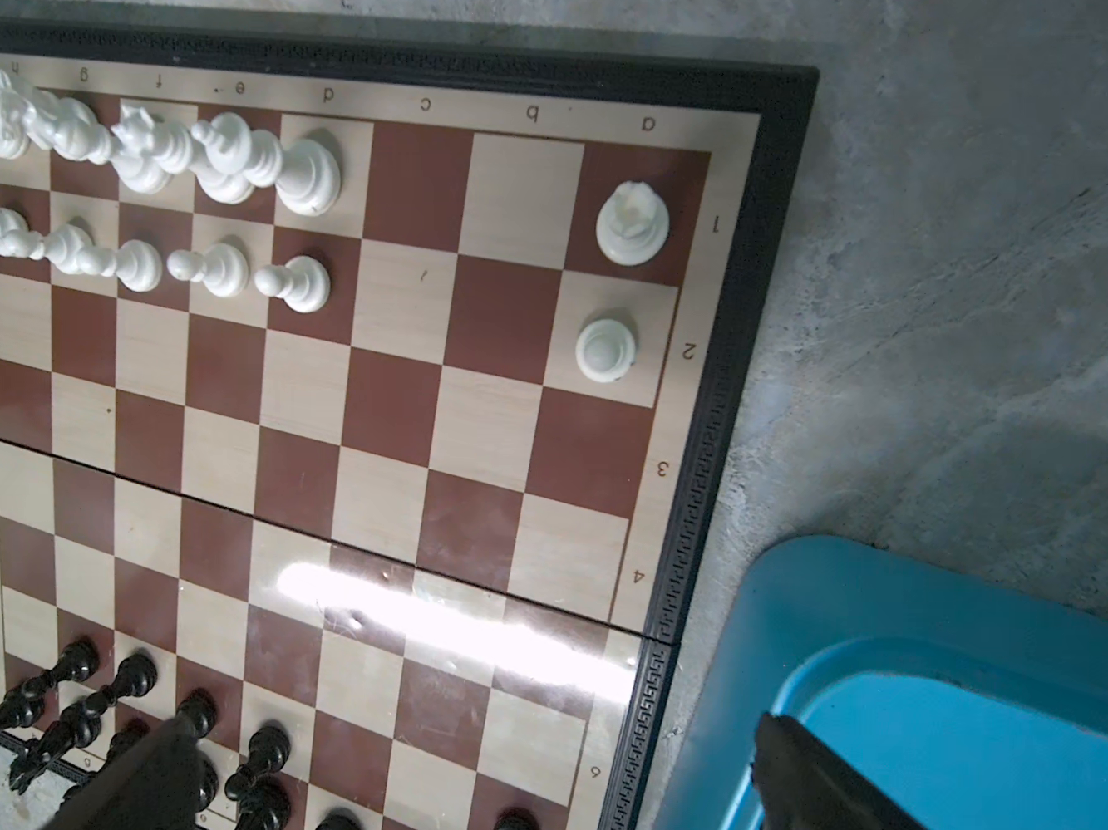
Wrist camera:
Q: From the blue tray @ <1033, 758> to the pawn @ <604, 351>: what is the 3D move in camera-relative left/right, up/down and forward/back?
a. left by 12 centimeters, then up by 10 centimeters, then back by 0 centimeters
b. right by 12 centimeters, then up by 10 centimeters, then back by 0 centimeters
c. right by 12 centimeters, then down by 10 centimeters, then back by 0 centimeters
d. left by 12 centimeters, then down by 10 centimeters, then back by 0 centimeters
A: a. left by 12 centimeters, then up by 10 centimeters, then back by 0 centimeters
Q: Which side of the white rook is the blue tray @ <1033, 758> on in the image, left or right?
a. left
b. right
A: b. right
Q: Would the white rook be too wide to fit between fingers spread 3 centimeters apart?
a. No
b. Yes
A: a. No
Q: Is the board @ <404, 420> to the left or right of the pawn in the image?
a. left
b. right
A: a. left
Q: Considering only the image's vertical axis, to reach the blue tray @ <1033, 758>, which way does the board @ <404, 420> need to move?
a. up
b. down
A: b. down
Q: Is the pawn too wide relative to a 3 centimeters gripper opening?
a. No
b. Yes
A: a. No
